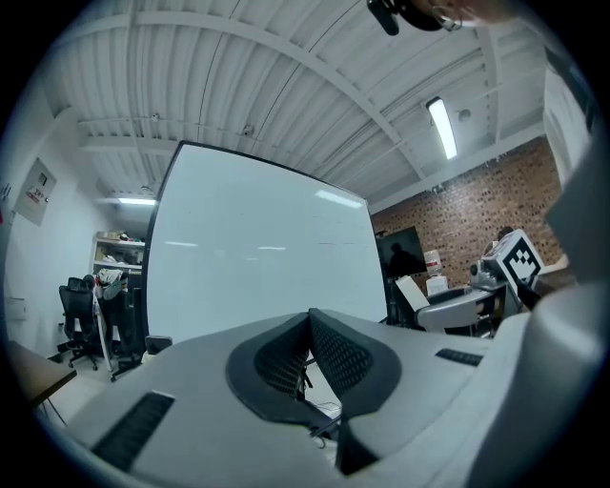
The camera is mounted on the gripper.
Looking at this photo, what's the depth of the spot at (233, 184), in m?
about 0.447m
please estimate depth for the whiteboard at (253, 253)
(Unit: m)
about 0.433m
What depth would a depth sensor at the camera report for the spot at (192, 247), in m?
about 0.337m
